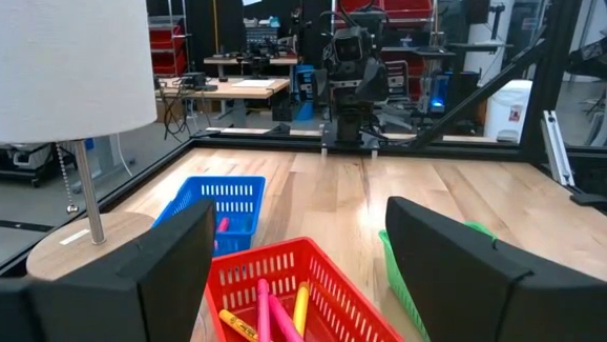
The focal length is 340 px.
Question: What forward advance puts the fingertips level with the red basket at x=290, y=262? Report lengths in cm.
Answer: Approximately 18.5 centimeters

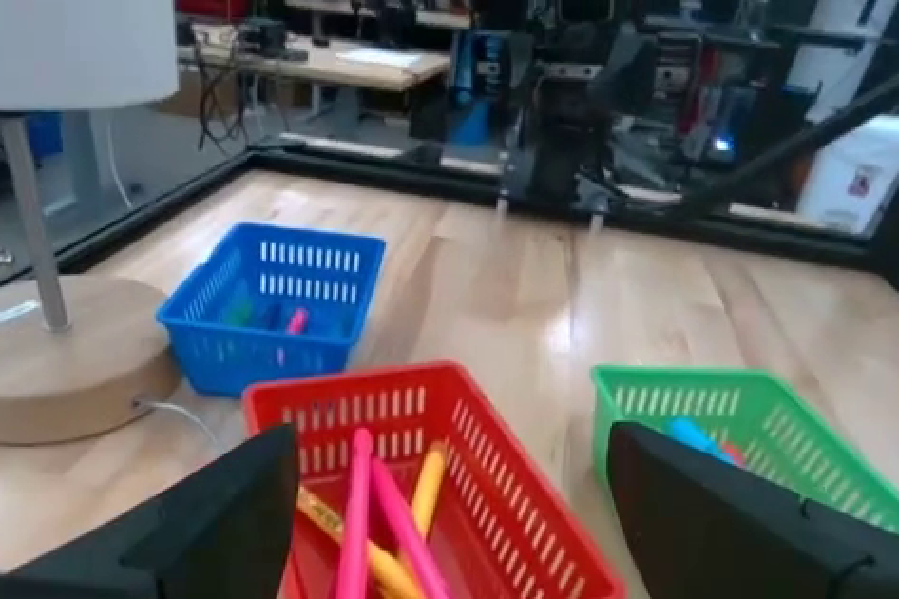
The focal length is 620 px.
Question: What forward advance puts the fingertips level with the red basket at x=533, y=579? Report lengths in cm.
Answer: Approximately 11.3 centimeters

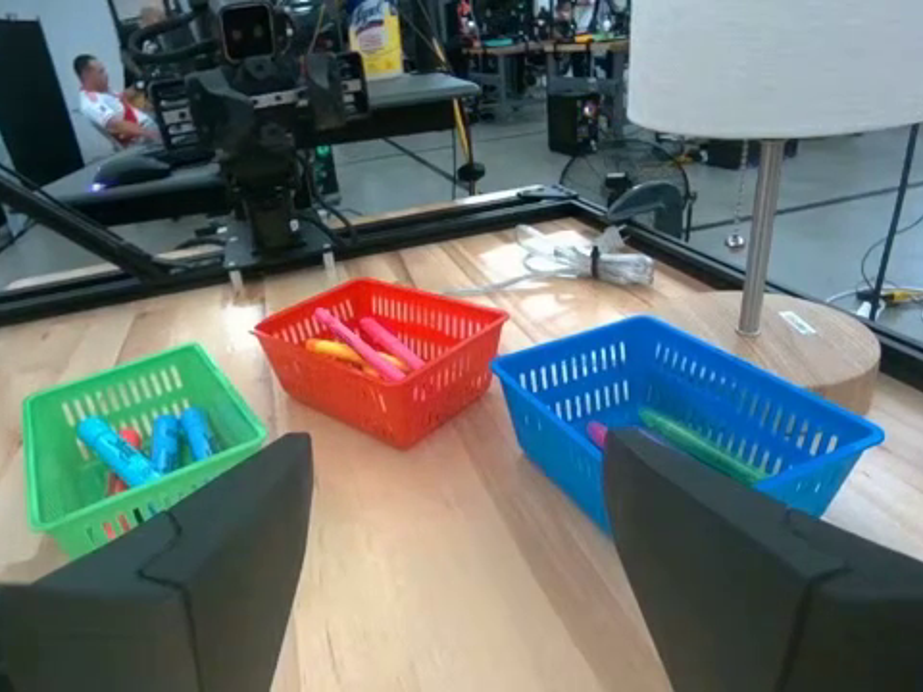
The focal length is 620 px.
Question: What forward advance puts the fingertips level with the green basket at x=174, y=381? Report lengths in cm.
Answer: Approximately 29.8 centimeters

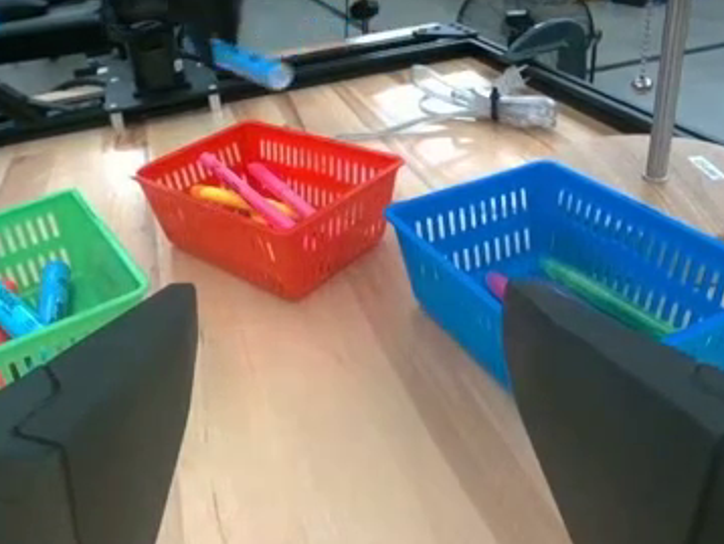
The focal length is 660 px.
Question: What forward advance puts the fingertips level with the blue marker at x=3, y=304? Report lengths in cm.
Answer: Approximately 22.6 centimeters

